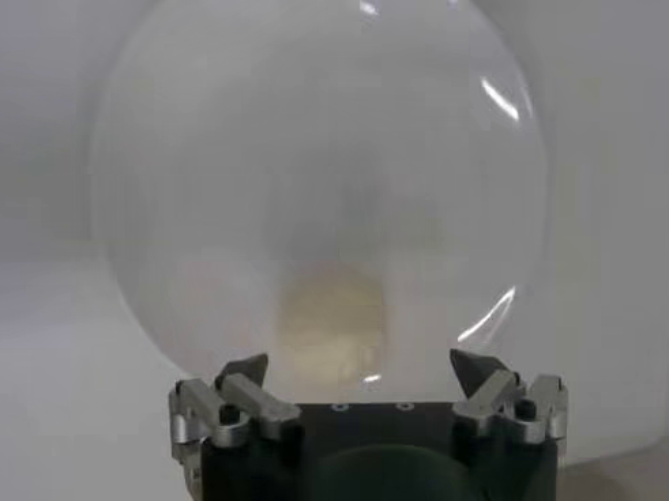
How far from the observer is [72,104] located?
0.277 metres

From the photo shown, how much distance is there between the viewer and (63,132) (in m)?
0.277

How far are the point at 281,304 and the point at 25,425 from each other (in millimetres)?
181

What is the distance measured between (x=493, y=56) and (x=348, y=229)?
0.161 m

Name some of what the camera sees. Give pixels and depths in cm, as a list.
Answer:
- bun [331, 320]: 32.1 cm

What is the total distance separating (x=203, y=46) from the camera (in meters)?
0.280

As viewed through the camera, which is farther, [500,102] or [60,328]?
[500,102]

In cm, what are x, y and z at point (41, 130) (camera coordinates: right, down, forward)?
(-17.8, -7.3, 27.4)

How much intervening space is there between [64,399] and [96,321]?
5.5 cm

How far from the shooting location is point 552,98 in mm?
357

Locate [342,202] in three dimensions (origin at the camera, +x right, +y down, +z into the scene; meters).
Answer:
(0.006, -0.034, 0.320)

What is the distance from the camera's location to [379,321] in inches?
13.10

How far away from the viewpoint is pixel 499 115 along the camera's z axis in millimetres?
331

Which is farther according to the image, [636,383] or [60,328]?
[636,383]

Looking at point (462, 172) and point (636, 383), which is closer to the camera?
point (462, 172)

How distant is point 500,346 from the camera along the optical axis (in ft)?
1.207

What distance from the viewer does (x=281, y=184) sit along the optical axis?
308 millimetres

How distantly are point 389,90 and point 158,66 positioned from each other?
0.151 metres
